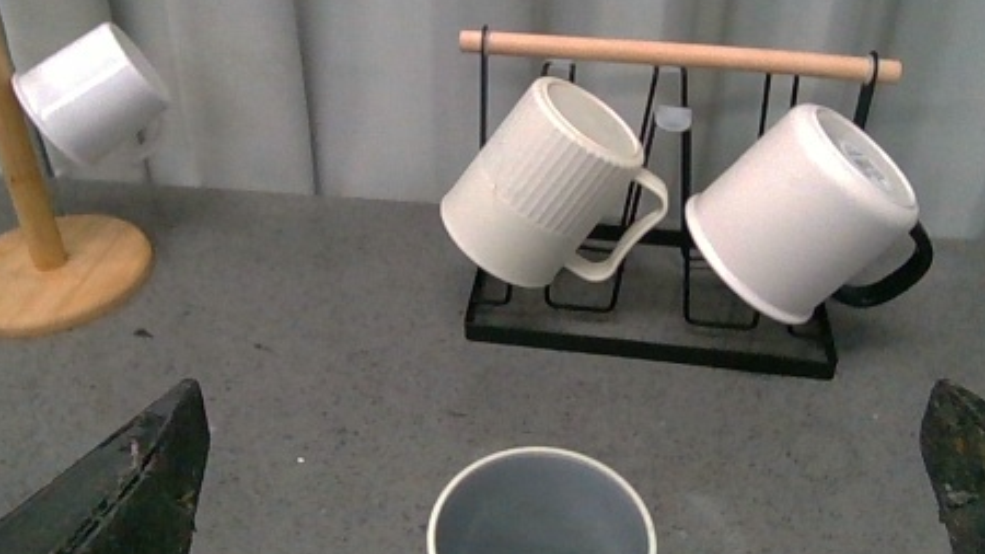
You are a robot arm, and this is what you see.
What's the spacing between the jaw tips and the ribbed mug at [541, 180], in millimetres?
approximately 371 millimeters
Is the gripper to the left of the smooth mug at [804, 209] in the image? Reply YES or NO.
YES
Would the smooth mug at [804, 209] remain out ahead of the end effector after it moves 200 millimeters forward? Reply YES or NO.
YES
